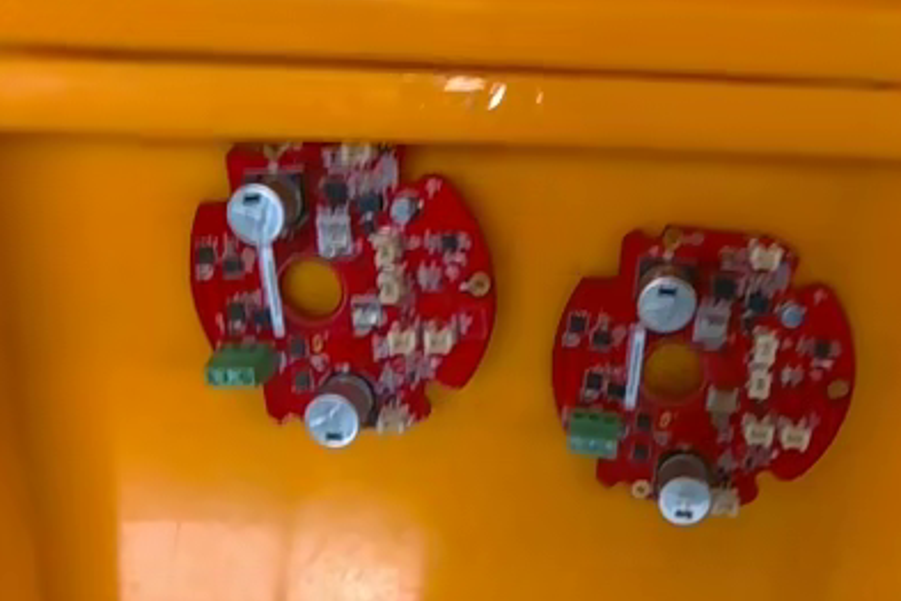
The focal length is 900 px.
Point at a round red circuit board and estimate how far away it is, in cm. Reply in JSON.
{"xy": [766, 370], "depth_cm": 27.0}
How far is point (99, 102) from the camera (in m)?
0.192
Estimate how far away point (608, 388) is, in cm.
28.0
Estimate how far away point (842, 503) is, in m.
0.303
